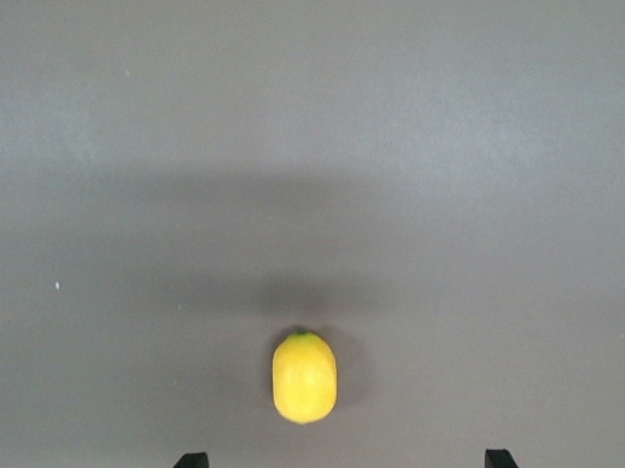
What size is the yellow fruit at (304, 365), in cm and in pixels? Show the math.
Real span ≈ 8.5 cm
Endpoints: (304, 331), (304, 422)
Span in the image = 422 - 331 = 91 px
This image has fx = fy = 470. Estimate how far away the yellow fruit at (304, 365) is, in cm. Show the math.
Distance from the camera = focal length × real span / span in the image = 470 × 8.5 / 91 = 43.9 cm
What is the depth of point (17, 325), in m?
0.461
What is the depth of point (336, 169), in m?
0.423
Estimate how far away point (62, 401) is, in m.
0.483
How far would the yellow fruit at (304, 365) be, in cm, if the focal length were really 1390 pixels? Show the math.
Distance from the camera = focal length × real span / span in the image = 1390 × 8.5 / 91 = 129.8 cm
